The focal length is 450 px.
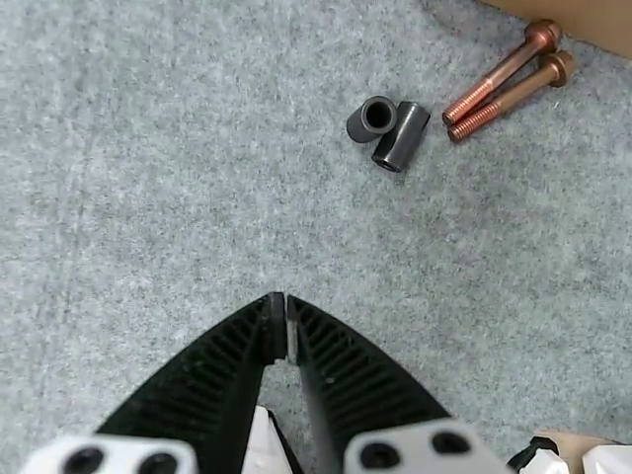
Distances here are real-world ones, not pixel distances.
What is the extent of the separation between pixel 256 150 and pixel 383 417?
6.52 inches

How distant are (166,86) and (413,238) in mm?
148

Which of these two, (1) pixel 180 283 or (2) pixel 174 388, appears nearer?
(2) pixel 174 388

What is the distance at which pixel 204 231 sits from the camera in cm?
22.7

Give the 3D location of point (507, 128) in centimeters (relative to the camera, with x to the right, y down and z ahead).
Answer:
(11.1, -5.6, 24.5)

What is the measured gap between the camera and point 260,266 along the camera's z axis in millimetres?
233

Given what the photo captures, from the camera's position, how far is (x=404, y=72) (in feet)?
0.77

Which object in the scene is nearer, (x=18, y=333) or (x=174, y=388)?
(x=174, y=388)

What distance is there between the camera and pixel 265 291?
23.5 cm

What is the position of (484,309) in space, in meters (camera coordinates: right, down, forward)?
(0.101, 0.044, 0.252)

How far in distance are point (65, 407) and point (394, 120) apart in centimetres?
21.4

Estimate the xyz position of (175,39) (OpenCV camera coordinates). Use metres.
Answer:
(-0.062, -0.092, 0.218)

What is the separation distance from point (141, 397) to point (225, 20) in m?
0.19

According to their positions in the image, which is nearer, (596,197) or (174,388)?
(174,388)

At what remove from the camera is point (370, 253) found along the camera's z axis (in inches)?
9.45

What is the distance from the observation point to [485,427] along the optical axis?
0.842ft

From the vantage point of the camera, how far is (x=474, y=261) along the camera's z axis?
24.8 centimetres

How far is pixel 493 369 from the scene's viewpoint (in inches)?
10.04

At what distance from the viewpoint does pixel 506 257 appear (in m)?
0.25

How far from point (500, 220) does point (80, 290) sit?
22.4cm

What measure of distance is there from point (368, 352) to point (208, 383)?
0.04 m
